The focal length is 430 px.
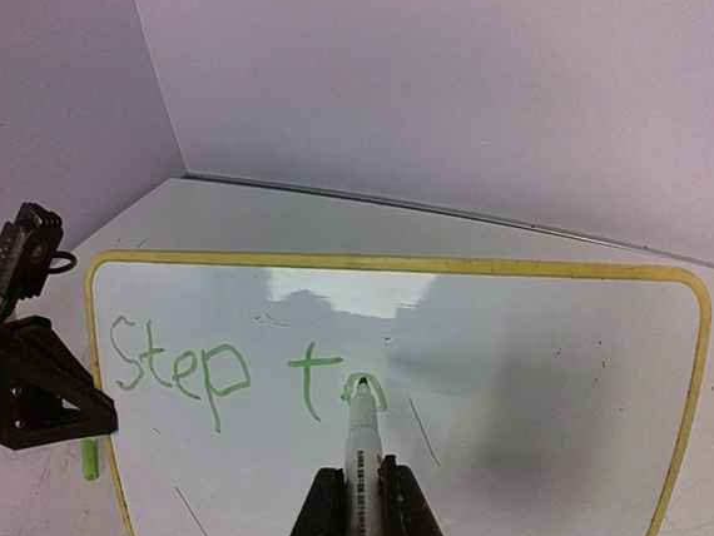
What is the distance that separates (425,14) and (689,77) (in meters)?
0.305

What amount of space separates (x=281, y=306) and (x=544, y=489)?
0.447 feet

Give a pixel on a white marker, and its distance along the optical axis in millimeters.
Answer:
[365, 457], 88 millimeters

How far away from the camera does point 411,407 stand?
167 mm

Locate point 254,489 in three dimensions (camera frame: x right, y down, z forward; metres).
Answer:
(-0.050, 0.108, 0.189)

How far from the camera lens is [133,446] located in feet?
0.681

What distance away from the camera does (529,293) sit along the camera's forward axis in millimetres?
153

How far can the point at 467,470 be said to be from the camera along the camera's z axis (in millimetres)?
162

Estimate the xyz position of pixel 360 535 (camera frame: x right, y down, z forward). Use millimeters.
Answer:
(0, 51, 72)

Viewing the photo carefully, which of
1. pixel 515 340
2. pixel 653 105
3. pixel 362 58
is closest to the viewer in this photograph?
pixel 515 340

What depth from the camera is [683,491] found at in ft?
0.731

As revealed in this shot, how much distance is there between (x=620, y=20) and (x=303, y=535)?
1.605ft

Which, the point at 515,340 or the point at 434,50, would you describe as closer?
the point at 515,340

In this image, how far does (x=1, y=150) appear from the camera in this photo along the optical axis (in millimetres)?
503

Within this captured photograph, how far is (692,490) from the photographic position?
0.726 feet

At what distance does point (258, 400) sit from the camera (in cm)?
18.4

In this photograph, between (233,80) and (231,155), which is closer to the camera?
(233,80)

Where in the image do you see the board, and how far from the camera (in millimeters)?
(258, 494), 189 millimeters

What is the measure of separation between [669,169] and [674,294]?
37.3 cm
